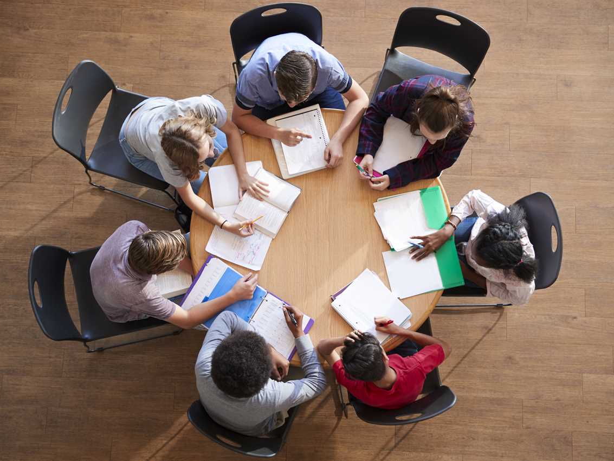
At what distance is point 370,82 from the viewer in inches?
123

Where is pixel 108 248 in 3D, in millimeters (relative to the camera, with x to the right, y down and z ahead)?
(-846, 75, 2054)

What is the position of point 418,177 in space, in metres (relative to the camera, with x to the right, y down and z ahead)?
(0.50, -0.24, 2.16)

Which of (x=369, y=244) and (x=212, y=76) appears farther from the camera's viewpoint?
(x=212, y=76)

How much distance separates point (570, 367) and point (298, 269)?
1.85 meters

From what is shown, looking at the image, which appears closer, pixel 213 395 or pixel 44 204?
pixel 213 395

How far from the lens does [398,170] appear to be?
6.99ft

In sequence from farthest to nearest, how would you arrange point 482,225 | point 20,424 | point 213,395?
point 20,424
point 482,225
point 213,395

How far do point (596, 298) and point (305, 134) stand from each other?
2047 millimetres

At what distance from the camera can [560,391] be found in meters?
2.82

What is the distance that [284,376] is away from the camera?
2.22 m

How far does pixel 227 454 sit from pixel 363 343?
4.38 ft

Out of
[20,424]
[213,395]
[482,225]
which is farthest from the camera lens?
[20,424]

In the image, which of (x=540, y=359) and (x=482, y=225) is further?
(x=540, y=359)

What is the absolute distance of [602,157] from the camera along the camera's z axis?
3047 millimetres

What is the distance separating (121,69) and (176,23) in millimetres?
469

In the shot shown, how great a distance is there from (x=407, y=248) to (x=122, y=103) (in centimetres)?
169

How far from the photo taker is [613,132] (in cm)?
307

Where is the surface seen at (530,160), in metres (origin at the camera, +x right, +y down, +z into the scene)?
(1.40, -0.44, 3.04)

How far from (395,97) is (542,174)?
143 centimetres

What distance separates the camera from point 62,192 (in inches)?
119

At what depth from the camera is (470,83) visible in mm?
2575

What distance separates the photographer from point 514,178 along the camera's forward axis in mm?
3029
